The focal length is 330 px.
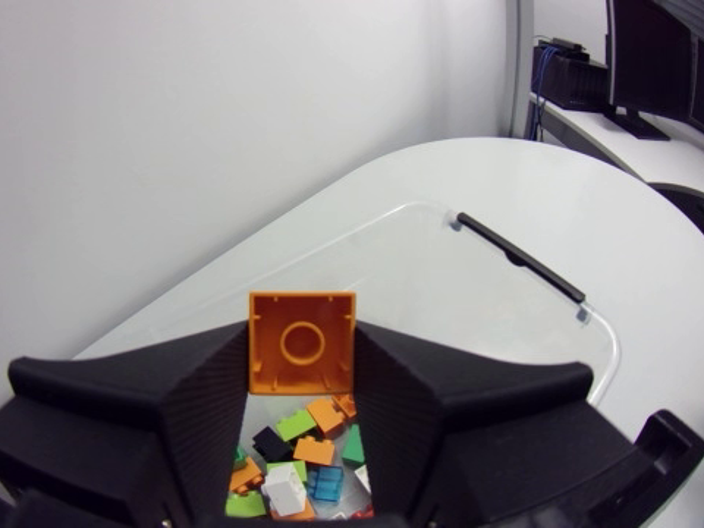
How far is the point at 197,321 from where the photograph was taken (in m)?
0.179

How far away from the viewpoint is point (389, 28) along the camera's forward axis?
57.1 centimetres

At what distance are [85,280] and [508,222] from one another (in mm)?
633

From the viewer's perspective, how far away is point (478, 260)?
218 mm

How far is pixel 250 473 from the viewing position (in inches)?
8.91

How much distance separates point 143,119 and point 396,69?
554mm

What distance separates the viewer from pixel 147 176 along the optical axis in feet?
1.145

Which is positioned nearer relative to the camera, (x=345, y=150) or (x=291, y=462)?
(x=291, y=462)

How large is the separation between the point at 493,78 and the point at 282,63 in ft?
3.607

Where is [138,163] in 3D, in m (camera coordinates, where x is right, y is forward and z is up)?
(-0.259, 0.332, 0.122)

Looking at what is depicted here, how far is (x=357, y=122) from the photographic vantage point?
62.3 centimetres

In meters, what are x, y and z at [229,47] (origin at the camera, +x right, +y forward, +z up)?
(-0.154, 0.351, 0.288)

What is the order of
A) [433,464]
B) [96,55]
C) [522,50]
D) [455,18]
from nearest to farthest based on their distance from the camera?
[433,464]
[96,55]
[522,50]
[455,18]

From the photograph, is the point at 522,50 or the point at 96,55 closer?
the point at 96,55

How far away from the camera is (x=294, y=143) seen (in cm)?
52.2

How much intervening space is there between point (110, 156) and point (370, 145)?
1.719ft

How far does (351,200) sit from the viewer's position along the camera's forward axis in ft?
1.872
